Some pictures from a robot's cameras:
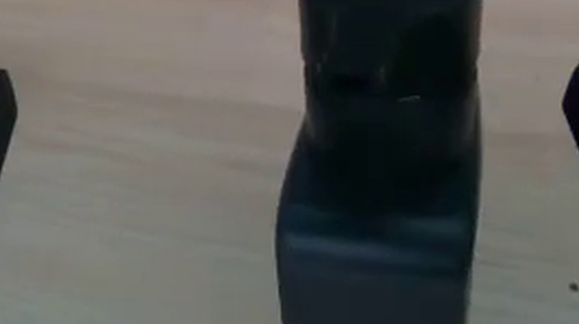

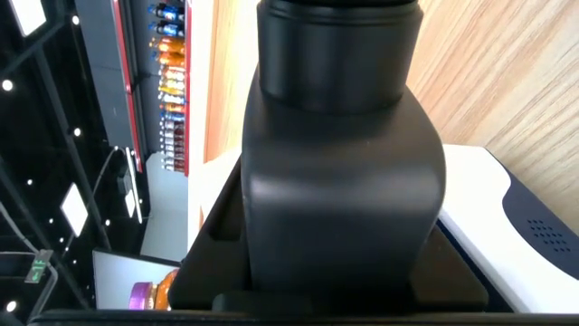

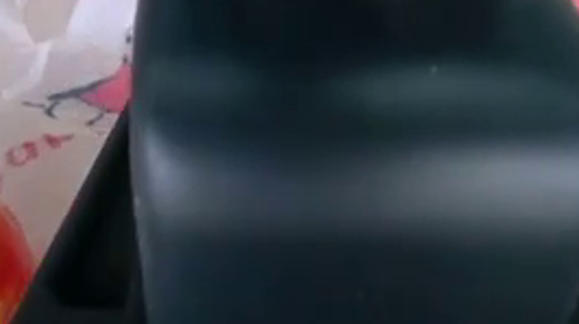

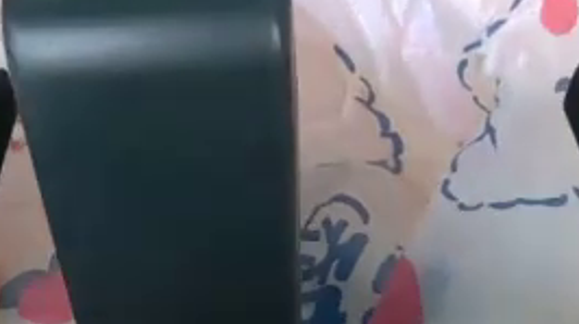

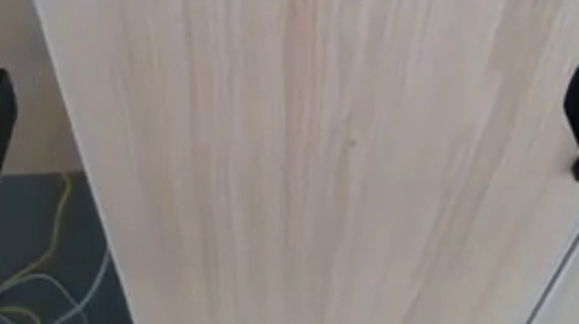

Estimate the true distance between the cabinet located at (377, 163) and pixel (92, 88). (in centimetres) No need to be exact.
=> ~24 cm
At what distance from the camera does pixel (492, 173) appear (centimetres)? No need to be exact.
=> ~62 cm
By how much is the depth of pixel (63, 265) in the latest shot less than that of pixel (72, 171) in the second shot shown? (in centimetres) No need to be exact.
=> 250 cm
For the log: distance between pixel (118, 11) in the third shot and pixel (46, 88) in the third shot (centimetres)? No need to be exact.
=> ~4 cm
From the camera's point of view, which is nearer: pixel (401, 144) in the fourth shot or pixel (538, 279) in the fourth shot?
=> pixel (538, 279) in the fourth shot
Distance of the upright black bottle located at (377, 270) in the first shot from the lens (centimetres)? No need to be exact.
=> ~13 cm
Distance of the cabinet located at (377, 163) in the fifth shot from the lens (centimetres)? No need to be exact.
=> ~59 cm
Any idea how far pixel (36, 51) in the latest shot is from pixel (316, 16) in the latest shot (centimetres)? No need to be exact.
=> ~84 cm
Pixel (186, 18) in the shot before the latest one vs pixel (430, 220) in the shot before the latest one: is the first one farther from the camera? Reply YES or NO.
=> NO
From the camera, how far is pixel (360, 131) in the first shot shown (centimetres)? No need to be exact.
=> ~13 cm
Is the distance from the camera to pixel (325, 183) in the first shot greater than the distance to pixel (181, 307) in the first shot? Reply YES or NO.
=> NO
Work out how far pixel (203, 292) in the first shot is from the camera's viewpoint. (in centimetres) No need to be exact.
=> ~25 cm
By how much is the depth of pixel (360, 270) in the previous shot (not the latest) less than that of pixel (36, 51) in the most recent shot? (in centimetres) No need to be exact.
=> 97 cm
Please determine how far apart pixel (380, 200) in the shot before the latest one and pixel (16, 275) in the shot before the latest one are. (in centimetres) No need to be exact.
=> ~10 cm
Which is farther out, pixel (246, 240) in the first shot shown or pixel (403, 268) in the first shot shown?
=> pixel (246, 240) in the first shot shown
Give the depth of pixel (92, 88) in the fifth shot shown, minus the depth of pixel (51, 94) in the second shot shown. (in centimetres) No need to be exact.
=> -287 cm
